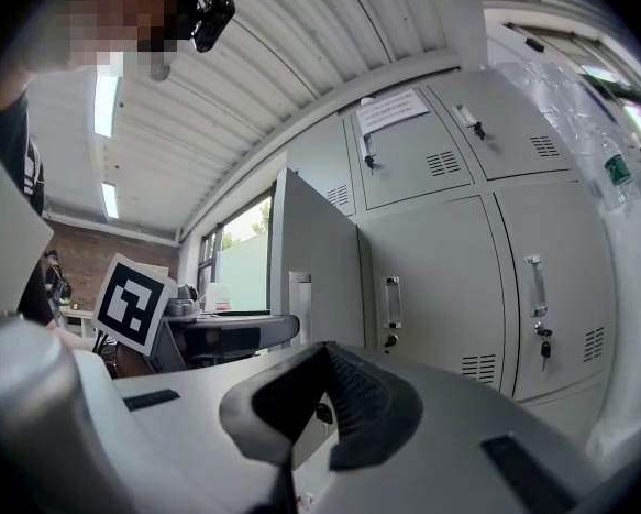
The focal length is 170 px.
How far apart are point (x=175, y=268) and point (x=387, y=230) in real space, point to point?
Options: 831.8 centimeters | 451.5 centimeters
451.5 centimeters
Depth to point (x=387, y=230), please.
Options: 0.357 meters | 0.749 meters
0.357 meters
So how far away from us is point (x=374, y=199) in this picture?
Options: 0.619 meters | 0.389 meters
0.389 meters
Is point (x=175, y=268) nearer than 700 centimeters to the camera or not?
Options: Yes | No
Yes
